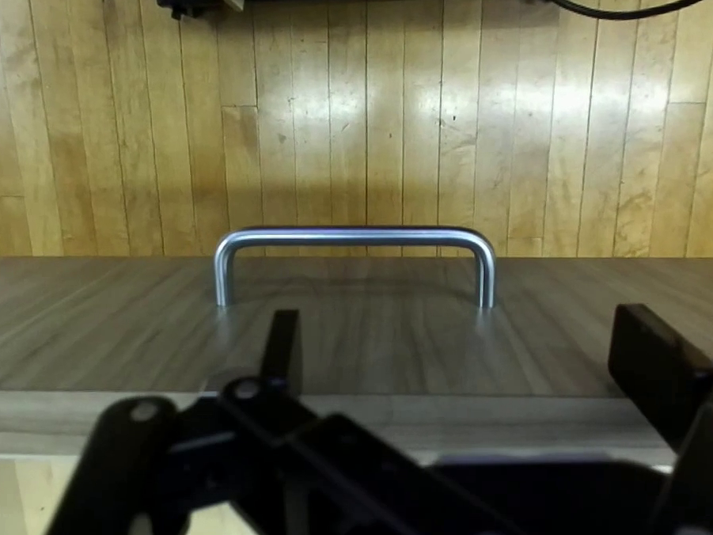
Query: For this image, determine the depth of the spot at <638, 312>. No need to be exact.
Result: 15cm
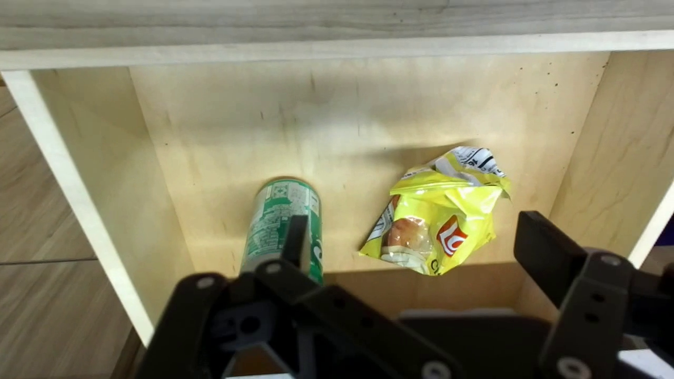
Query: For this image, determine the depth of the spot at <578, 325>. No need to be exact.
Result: 8cm
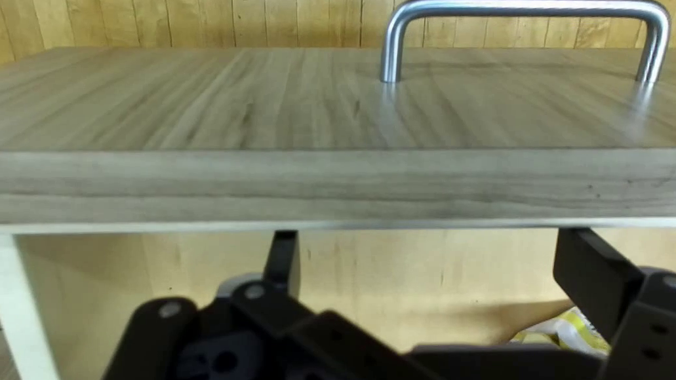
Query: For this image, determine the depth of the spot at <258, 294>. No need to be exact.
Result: 11cm
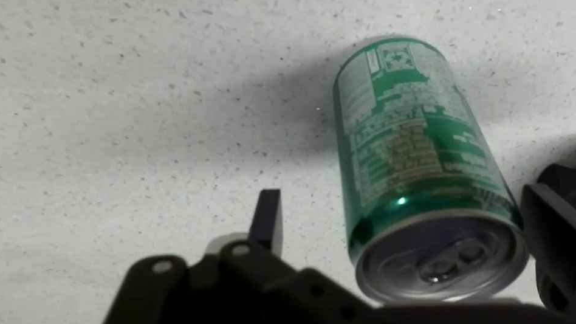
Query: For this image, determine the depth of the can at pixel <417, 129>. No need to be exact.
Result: 15cm
